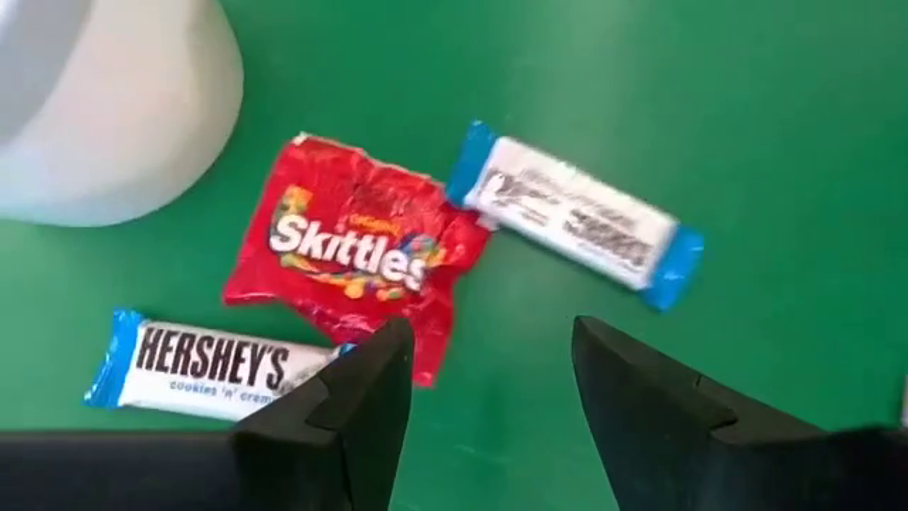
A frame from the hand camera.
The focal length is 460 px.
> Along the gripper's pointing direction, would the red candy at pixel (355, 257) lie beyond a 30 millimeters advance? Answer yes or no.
yes
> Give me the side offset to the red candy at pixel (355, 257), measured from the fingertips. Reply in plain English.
Compared with the fingertips, the red candy at pixel (355, 257) sits off to the side by 46 millimeters left.
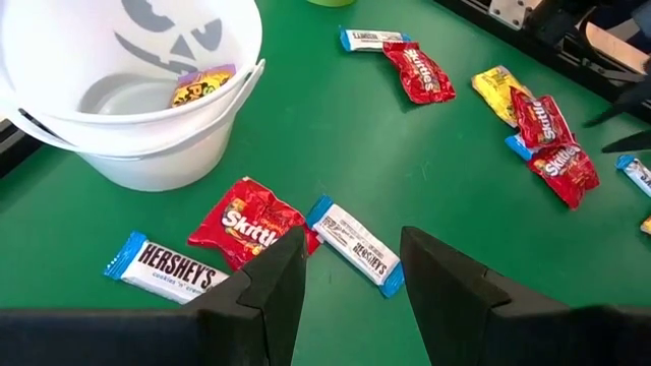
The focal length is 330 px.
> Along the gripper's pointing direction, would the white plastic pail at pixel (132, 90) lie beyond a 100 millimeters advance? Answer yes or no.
yes
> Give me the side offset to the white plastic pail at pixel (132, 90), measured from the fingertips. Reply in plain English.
Compared with the fingertips, the white plastic pail at pixel (132, 90) sits off to the side by 178 millimeters left.
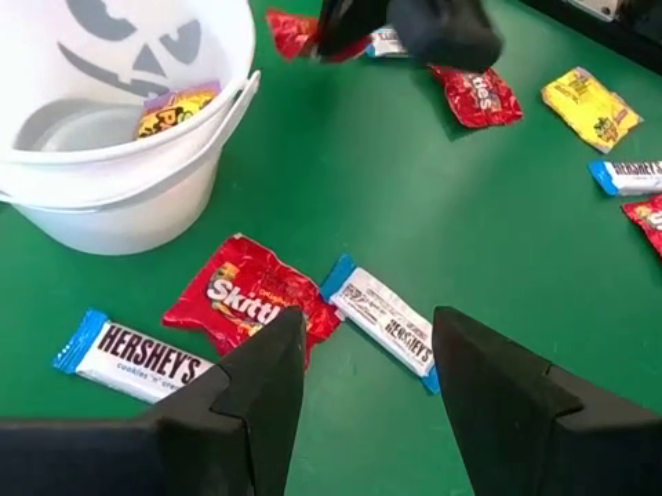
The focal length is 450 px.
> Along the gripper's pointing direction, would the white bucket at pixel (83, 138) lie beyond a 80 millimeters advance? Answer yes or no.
yes
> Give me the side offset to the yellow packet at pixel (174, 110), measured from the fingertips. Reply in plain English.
Compared with the fingertips, the yellow packet at pixel (174, 110) sits off to the side by 105 millimeters left.
